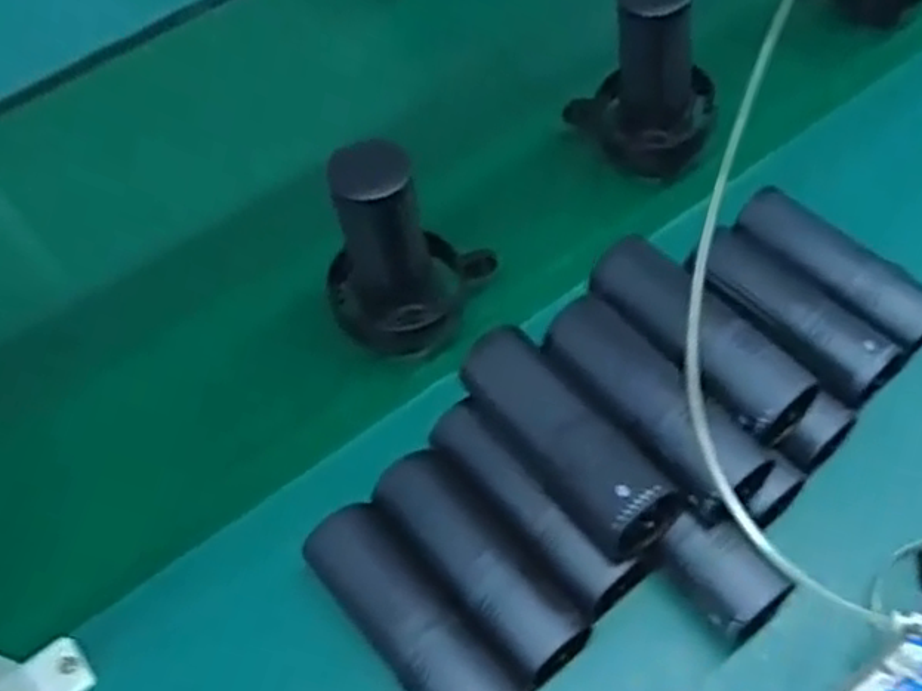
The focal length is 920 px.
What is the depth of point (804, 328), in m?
0.633
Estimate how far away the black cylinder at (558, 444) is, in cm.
56.9
